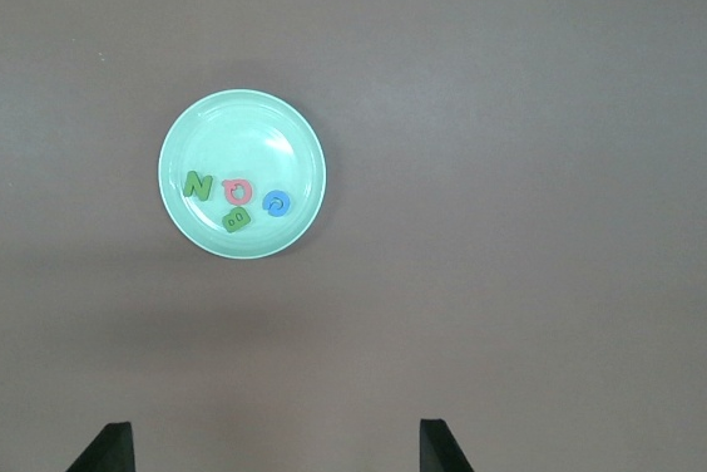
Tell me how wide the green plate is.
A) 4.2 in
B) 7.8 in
B)
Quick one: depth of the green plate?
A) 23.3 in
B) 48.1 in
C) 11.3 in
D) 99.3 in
A)
